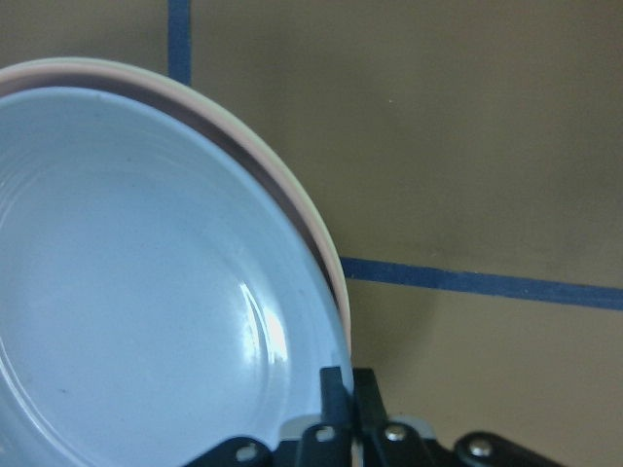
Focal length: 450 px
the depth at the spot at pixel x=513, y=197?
0.187 metres

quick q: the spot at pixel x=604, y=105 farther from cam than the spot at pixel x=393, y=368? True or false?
false

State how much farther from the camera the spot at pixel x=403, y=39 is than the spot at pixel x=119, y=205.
0.025 metres

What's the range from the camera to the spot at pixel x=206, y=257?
0.153 metres

